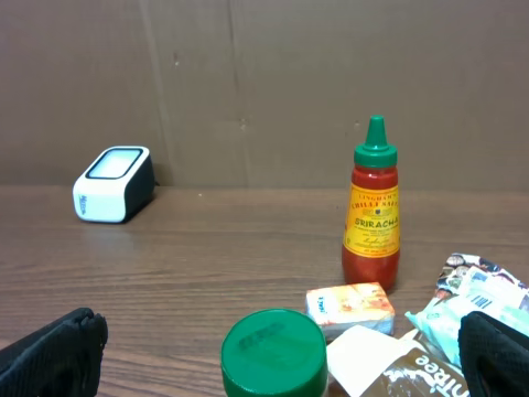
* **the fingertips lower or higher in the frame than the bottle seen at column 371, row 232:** lower
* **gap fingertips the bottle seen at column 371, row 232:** 0.273 meters
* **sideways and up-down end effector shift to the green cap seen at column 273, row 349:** 0.010 meters to the left; 0.103 meters down
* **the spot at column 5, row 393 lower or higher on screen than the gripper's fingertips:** lower
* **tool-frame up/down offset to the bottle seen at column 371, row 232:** 0.108 meters down
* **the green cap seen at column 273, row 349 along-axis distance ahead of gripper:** 0.087 meters
